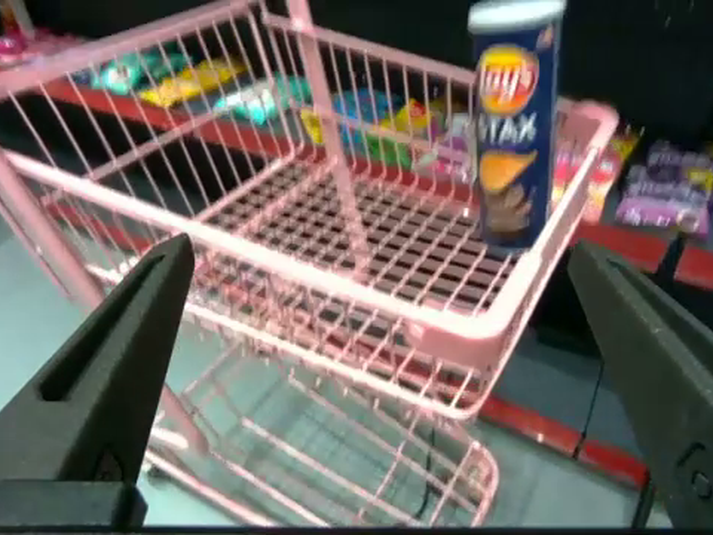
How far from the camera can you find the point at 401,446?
937 millimetres

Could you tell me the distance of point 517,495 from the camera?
0.894 meters

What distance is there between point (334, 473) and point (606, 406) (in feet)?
1.721

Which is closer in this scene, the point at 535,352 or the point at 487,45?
the point at 487,45

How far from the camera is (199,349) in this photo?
3.681 ft

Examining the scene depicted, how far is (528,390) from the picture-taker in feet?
3.074

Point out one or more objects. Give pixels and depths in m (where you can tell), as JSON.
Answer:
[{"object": "can", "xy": [513, 127], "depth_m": 0.393}, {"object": "cart", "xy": [318, 290]}]

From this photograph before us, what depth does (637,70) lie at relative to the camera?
799 millimetres

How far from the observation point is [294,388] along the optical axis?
1.055 meters

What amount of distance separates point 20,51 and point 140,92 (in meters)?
0.608

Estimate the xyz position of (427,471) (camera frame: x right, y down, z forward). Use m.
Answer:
(0.131, 0.382, 0.901)

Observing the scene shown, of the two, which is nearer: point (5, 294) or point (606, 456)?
point (606, 456)

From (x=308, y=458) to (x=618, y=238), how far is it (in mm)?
662

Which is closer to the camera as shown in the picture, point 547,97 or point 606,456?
point 547,97

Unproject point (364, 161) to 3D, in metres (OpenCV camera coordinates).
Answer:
(0.013, -0.178, 0.820)

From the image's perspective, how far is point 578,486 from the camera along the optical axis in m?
0.893

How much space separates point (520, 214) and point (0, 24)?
175.8 cm

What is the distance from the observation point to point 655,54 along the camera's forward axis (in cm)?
77.7
